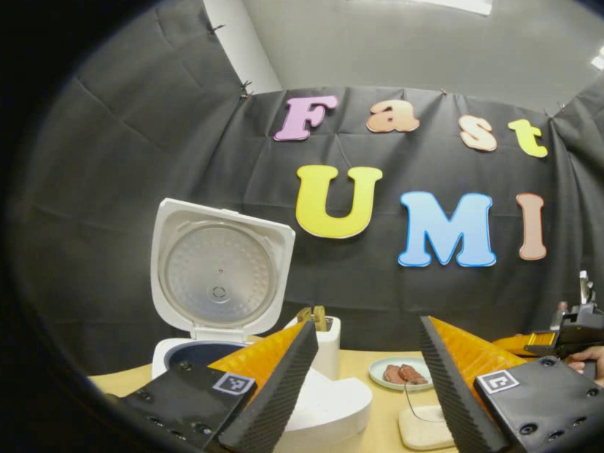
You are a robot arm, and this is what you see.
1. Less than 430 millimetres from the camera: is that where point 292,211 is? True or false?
False
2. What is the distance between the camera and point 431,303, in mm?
695
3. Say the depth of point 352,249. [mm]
819
